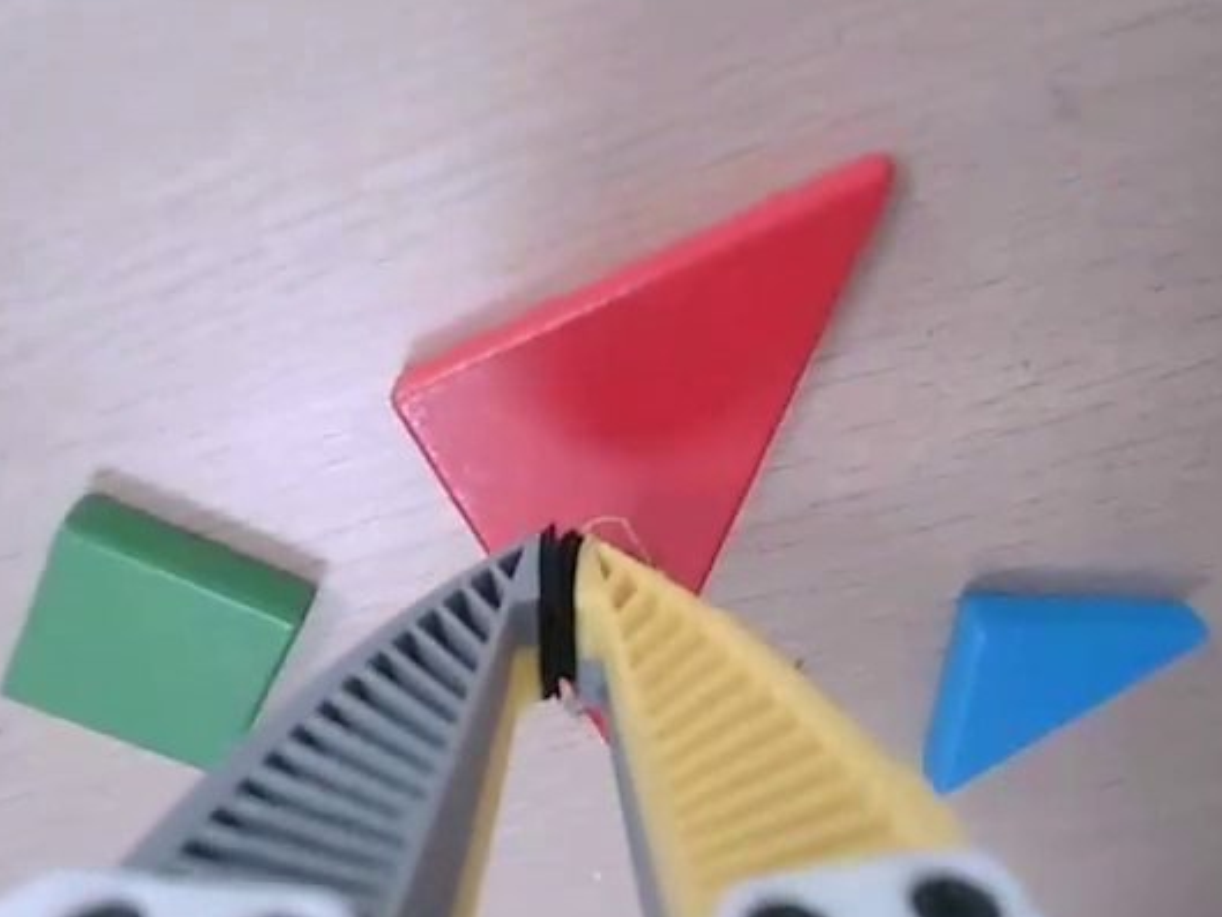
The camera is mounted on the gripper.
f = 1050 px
the small blue triangle seen at (x=1042, y=652) to the green square seen at (x=151, y=620) dist	128mm
the red triangle seen at (x=641, y=368) z distance from camera	134mm
breadth of the green square	34mm
